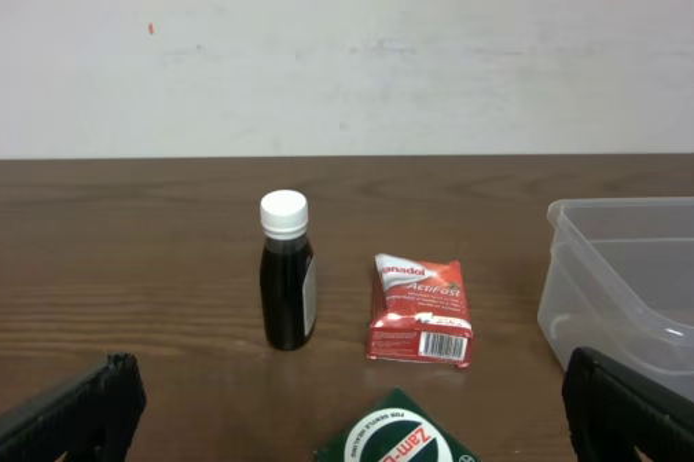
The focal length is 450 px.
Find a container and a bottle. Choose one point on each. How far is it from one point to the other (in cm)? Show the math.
Container: pixel (661, 288), depth ~ 33.3 cm
Bottle: pixel (289, 256), depth ~ 28.4 cm
Offset across the image ~ 27.6 cm
Depth offset = 33.3 - 28.4 = 4.9 cm
Straight-line distance = sqrt(offset across the image**2 + depth offset**2) = sqrt(27.6**2 + 4.9**2) = 28.0 cm
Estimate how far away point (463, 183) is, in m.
0.554
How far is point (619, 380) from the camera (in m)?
0.077
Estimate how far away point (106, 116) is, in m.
0.580
